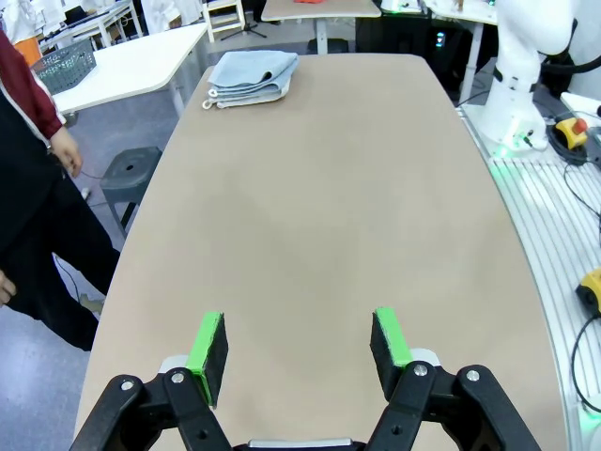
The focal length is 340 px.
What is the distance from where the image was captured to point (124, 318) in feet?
1.325

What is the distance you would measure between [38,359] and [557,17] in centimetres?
222.6

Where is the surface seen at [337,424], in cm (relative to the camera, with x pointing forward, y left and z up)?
(31.2, -3.9, -19.9)

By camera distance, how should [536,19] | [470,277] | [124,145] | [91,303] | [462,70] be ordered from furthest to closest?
1. [124,145]
2. [462,70]
3. [91,303]
4. [536,19]
5. [470,277]

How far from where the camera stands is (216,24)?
337.1cm

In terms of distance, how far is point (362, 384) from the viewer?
336mm

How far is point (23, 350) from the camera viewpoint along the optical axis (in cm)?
126.0

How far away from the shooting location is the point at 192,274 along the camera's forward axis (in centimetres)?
44.0

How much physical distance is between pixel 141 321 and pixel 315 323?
0.225 meters

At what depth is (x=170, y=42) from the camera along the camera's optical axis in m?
1.094

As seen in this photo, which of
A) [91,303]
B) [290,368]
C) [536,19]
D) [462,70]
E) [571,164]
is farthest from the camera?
[462,70]

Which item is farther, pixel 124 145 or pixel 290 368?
pixel 124 145

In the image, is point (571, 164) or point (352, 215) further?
point (571, 164)

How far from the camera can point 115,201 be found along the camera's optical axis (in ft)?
4.460

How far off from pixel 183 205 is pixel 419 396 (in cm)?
50.0

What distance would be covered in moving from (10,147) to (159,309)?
21.65 inches

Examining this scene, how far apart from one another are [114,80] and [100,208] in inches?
46.08

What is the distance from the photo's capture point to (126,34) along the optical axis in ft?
10.275

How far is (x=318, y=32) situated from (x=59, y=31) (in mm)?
3039

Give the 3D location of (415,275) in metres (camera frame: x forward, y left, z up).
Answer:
(0.412, -0.147, -0.056)

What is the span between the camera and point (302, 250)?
451mm

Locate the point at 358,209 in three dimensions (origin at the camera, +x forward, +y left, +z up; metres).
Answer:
(0.488, -0.085, 0.032)

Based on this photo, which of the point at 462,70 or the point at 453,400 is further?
the point at 462,70
